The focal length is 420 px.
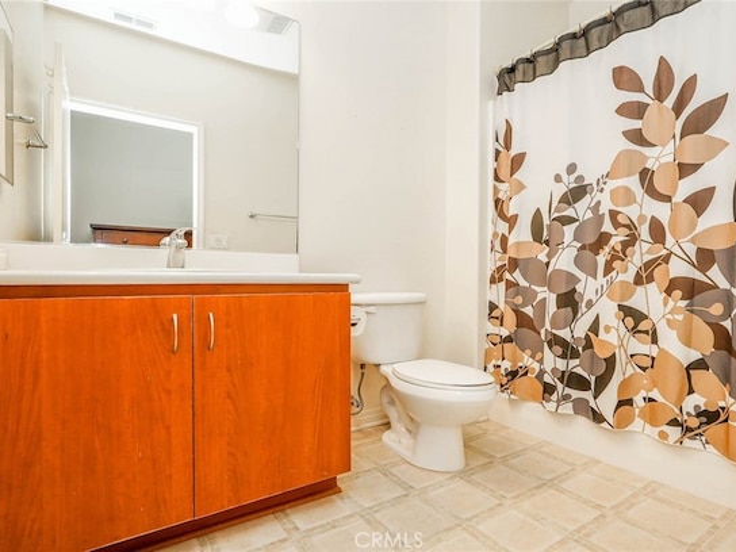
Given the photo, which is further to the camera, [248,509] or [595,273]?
[595,273]

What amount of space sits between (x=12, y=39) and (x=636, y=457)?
261 cm

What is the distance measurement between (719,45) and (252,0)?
5.75 ft

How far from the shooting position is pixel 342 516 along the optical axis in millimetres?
1343

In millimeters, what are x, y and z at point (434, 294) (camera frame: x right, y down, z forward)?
(370, 100, 2282)

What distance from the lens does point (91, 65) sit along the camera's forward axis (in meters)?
1.51

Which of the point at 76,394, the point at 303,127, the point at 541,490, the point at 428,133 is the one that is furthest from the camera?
the point at 428,133

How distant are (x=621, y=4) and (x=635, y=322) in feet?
4.10

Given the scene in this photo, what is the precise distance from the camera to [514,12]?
2.22 m

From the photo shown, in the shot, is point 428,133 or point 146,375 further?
point 428,133

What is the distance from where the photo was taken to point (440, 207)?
2310 mm

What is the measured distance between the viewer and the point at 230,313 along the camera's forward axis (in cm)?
119

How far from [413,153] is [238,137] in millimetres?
901

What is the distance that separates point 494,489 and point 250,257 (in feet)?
4.28

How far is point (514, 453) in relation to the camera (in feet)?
5.91

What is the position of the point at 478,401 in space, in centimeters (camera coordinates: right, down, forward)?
(40, 46, 151)

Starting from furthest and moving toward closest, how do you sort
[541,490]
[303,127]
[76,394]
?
[303,127], [541,490], [76,394]

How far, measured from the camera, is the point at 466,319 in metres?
2.20

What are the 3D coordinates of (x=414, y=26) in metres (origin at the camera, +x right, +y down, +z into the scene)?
(0.25, -1.31, 2.19)

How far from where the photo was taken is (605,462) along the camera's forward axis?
170 centimetres

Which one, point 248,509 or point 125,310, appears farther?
point 248,509

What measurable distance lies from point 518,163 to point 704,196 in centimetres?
81

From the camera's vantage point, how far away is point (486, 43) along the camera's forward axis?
2137 millimetres
